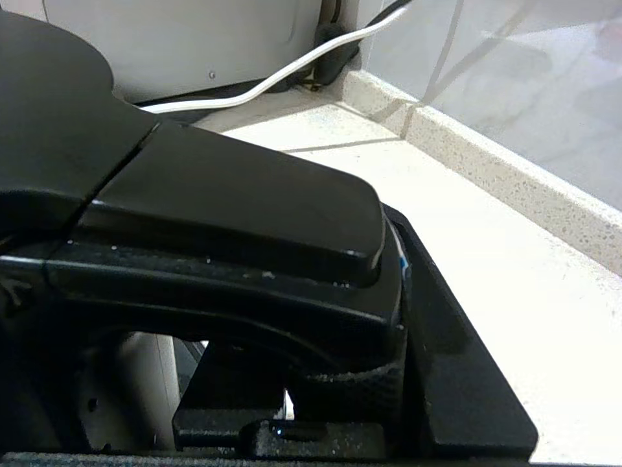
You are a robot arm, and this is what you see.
Query: Depth reading at the spot at <522, 161>?
Result: 438 millimeters.
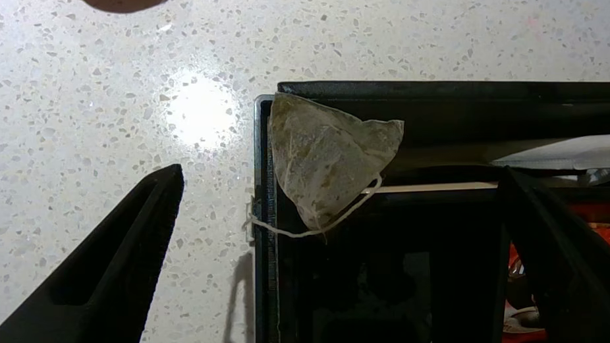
Query: Depth reading at the spot at <58, 232>?
Result: 213 millimeters.
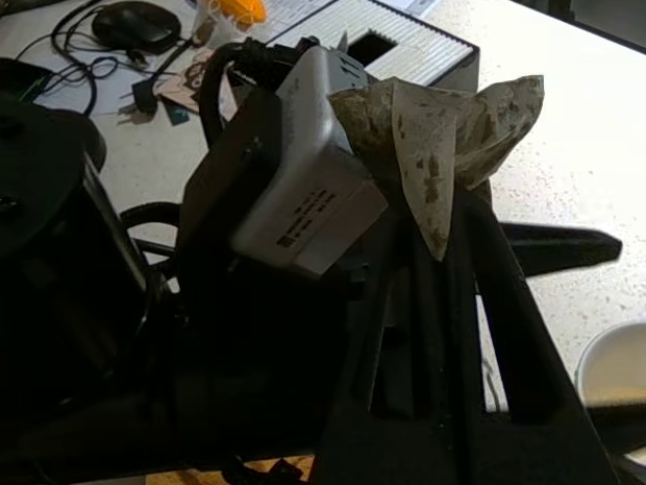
Query: Depth reading at the spot at <263, 374>?
Result: 200 millimeters.
